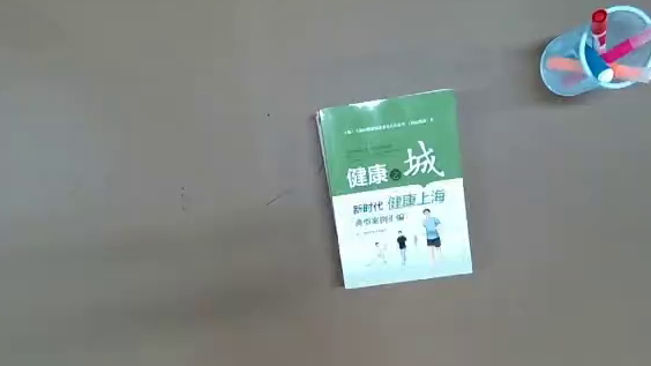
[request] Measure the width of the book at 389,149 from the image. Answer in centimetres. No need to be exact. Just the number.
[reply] 17
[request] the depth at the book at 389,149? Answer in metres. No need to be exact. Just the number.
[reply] 0.57
